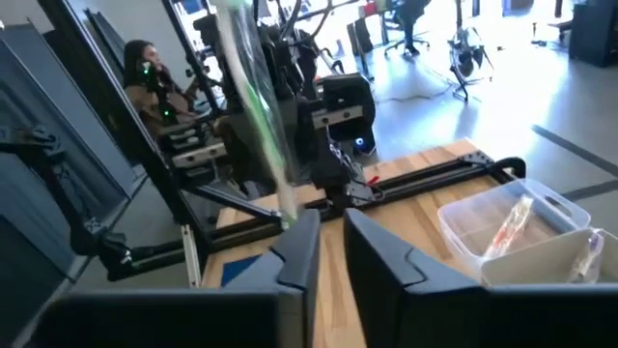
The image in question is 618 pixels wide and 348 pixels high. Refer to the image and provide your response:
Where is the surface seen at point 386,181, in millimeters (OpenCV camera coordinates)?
(208, 27, 816)

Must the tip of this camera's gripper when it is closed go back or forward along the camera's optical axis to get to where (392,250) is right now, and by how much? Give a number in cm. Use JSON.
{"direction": "back", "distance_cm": 3.5}

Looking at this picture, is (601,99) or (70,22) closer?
(70,22)

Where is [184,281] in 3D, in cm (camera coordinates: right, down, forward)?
(-31.0, 28.3, 79.7)

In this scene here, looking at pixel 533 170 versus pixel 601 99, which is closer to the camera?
pixel 533 170

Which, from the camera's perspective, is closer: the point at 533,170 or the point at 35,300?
the point at 533,170

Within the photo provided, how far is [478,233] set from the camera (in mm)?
566

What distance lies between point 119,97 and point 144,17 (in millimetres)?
3623

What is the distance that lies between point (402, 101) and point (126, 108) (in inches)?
125.46

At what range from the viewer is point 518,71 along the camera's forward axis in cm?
315.5

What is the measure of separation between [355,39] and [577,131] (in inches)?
117.15

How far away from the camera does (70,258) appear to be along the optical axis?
7.988 feet

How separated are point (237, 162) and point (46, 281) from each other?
278.3cm

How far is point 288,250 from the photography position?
7.3 centimetres

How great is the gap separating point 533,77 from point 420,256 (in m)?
3.671

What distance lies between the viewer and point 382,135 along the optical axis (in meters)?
2.892

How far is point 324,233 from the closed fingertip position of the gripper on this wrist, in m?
0.653

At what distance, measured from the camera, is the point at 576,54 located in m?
2.891

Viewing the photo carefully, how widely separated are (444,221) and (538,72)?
3.274 metres

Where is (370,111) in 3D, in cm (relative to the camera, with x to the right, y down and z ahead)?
(5.7, -5.2, 28.0)

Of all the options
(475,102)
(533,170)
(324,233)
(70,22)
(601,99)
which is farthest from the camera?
(475,102)

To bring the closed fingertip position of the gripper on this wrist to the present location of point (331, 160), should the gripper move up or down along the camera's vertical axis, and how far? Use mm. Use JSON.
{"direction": "up", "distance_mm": 40}

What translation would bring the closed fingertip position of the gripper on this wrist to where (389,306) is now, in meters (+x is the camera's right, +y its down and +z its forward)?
(0.007, 0.011, -0.042)

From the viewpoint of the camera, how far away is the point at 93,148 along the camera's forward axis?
306.4 cm

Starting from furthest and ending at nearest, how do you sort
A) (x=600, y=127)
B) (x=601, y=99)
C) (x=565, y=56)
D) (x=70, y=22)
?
(x=565, y=56) > (x=601, y=99) > (x=600, y=127) > (x=70, y=22)

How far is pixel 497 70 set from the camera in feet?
10.968

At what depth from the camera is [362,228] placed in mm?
88
